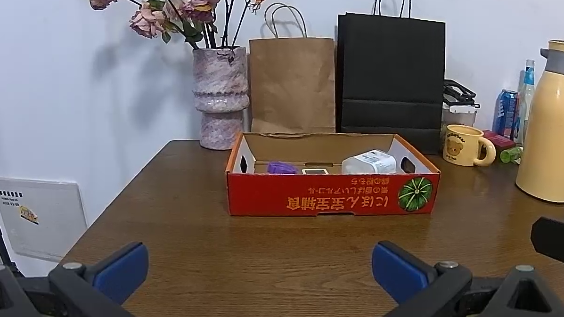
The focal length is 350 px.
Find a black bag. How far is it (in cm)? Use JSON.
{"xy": [391, 78], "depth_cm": 76.0}
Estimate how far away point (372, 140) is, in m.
0.712
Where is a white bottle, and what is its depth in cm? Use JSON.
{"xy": [368, 164], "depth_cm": 57.1}
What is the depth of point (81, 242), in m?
0.444
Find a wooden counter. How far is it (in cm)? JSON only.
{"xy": [263, 267], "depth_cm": 40.7}
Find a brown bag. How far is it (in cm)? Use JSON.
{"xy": [292, 88], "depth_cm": 82.8}
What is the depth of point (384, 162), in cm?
57.8
